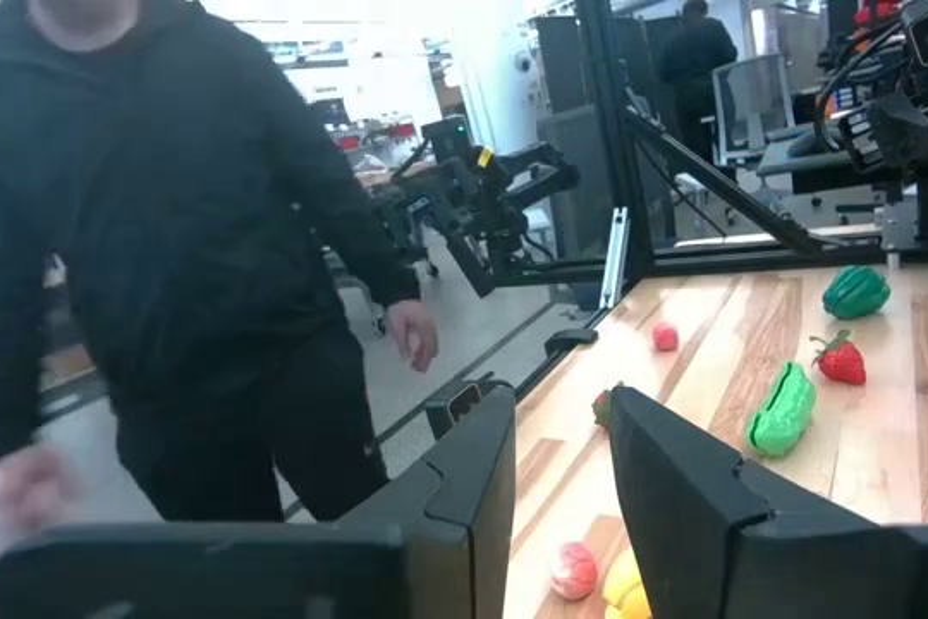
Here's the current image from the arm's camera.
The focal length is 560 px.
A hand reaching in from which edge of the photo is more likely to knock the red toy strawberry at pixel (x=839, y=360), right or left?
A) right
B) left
A
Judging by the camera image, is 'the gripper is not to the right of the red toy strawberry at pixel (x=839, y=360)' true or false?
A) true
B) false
A
